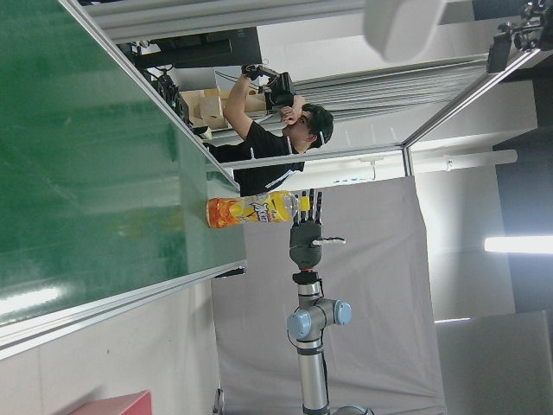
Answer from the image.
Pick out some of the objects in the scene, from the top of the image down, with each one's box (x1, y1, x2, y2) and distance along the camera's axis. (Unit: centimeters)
1. cardboard box: [200, 95, 228, 130]; 187.2 cm
2. grey curtain: [212, 177, 445, 415]; 165.6 cm
3. orange drink bottle: [207, 190, 309, 228]; 87.3 cm

